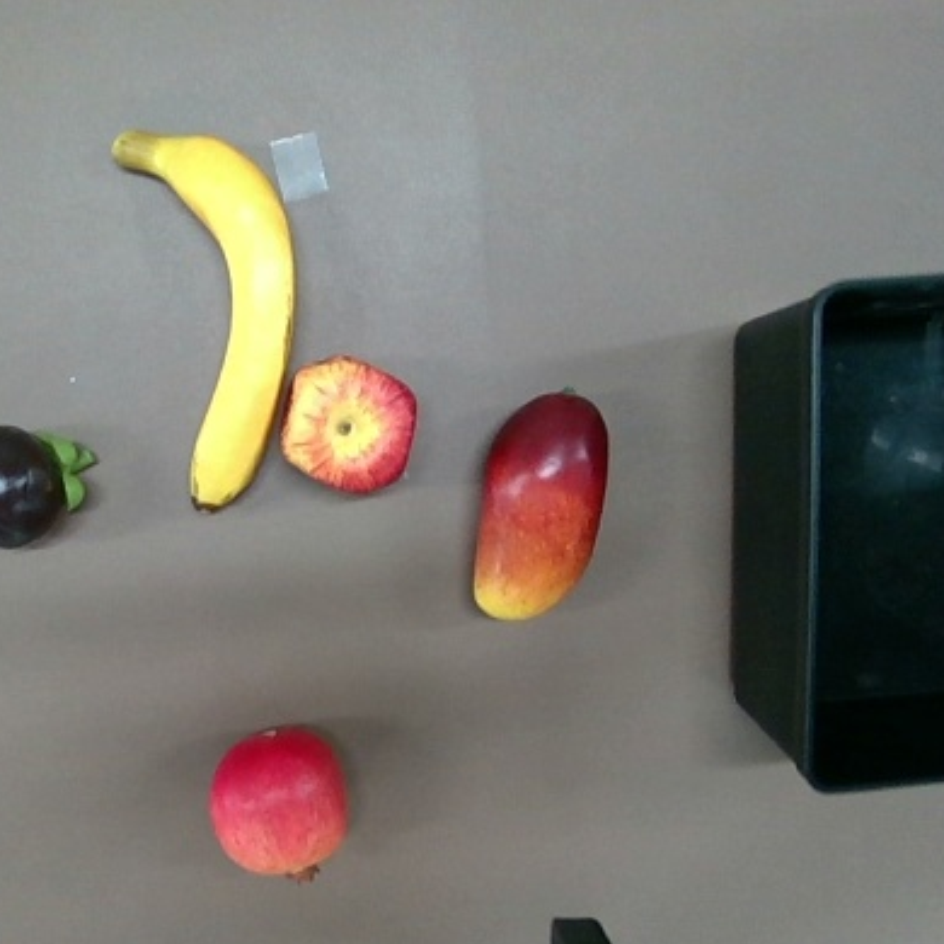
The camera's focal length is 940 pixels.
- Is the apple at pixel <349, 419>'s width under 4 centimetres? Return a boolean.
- False
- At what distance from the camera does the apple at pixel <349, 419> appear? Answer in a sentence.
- The range from the camera to the apple at pixel <349, 419> is 45.5 centimetres.
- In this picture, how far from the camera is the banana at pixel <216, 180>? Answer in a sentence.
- From where the picture was taken, the banana at pixel <216, 180> is about 45.2 centimetres away.
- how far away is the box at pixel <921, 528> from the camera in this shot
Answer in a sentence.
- The range from the camera to the box at pixel <921, 528> is 53.5 centimetres.
